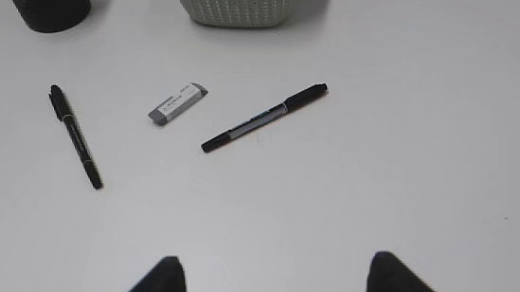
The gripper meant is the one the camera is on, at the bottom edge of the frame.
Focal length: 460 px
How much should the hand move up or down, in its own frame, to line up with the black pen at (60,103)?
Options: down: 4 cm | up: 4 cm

down: 4 cm

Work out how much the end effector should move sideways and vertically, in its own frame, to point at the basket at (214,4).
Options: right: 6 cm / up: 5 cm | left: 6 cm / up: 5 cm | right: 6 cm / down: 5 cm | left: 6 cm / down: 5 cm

left: 6 cm / up: 5 cm

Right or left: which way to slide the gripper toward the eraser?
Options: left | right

left

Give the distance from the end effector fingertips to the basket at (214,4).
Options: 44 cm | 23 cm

44 cm

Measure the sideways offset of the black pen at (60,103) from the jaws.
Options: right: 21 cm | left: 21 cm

left: 21 cm

